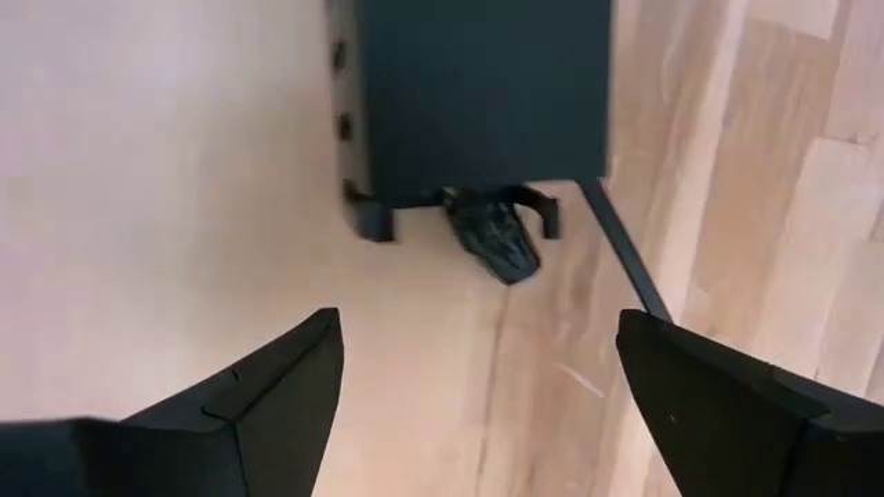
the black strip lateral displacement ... Right 41 mm
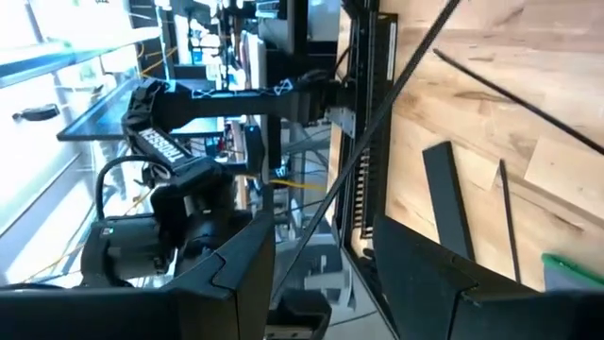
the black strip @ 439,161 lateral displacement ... Right 172 mm
